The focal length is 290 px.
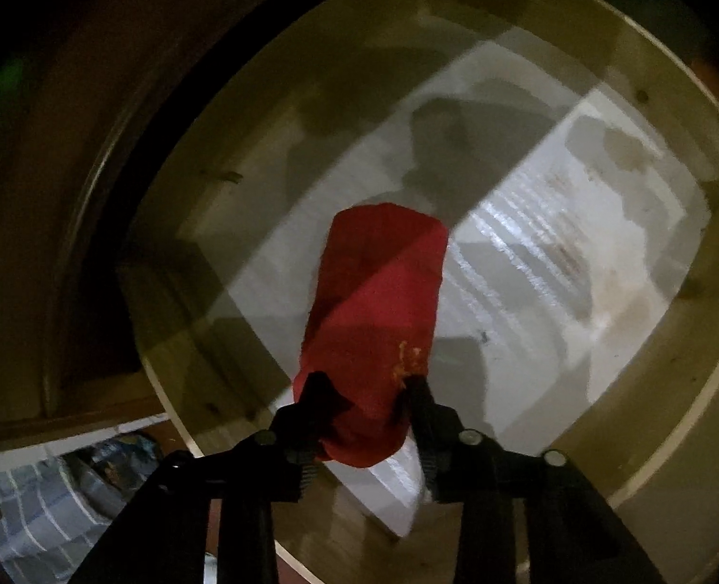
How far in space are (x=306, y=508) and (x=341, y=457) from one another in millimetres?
56

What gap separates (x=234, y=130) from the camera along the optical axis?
14.9cm

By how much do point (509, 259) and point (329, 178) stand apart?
11.2 centimetres

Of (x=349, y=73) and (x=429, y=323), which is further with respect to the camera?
(x=349, y=73)

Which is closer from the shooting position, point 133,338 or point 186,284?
point 133,338

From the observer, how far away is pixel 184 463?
0.208ft

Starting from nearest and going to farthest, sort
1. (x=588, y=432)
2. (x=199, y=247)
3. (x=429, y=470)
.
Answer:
(x=429, y=470) < (x=588, y=432) < (x=199, y=247)

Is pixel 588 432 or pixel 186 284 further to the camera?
pixel 186 284

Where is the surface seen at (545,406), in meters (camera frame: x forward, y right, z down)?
(0.125, 0.099, 0.059)

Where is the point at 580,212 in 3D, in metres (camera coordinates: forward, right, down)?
(0.123, 0.119, -0.045)

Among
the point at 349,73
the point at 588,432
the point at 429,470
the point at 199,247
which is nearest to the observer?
the point at 429,470

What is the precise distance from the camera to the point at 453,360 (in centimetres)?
14.2

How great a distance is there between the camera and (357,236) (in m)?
0.130

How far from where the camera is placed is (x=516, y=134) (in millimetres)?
134

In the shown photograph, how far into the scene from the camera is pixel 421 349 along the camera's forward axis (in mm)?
117

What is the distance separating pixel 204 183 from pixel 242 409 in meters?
0.143

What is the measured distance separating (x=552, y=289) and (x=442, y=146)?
0.098 metres

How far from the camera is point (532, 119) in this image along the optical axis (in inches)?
5.16

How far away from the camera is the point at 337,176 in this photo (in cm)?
16.6

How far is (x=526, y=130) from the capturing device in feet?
0.434

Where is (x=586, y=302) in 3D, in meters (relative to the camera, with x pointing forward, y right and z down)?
(0.121, 0.119, 0.004)

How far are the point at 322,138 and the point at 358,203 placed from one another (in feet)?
0.180

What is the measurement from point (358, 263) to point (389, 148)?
80 millimetres
